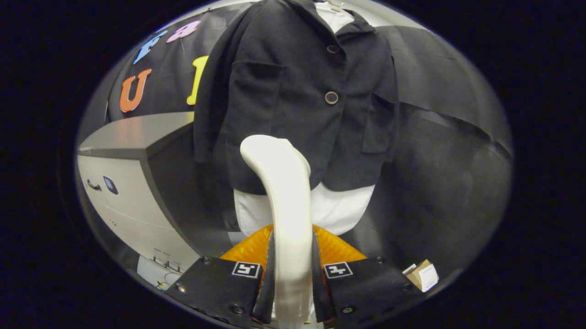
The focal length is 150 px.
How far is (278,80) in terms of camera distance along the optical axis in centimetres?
16.9

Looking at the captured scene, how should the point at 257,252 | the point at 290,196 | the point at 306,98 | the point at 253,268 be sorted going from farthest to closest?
the point at 306,98, the point at 290,196, the point at 257,252, the point at 253,268

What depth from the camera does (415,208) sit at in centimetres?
41.0

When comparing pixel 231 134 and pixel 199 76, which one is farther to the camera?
pixel 199 76

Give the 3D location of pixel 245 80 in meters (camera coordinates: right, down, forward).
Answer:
(-0.072, -0.139, 0.161)

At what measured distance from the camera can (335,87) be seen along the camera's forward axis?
186mm

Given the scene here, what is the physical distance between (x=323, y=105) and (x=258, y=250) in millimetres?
215

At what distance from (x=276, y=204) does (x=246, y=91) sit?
17.2 centimetres

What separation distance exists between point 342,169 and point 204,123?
255 millimetres

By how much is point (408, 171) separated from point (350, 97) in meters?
0.484

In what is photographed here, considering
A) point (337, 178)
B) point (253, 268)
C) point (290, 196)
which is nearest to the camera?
point (253, 268)

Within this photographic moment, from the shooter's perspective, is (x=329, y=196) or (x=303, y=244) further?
(x=329, y=196)

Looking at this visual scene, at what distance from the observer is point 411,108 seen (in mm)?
416

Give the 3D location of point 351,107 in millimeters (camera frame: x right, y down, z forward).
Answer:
(89, -113, 211)

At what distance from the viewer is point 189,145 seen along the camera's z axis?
20.3 centimetres

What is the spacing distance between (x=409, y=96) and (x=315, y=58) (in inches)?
20.31

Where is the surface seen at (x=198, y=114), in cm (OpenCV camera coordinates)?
(-16.0, -9.7, 18.2)

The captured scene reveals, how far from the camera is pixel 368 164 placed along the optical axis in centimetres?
27.2

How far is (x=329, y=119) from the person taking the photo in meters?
0.209

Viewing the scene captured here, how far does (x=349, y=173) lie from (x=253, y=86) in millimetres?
233

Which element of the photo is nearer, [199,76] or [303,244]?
[303,244]

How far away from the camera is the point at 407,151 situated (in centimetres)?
48.9

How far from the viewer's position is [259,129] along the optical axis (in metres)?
0.189
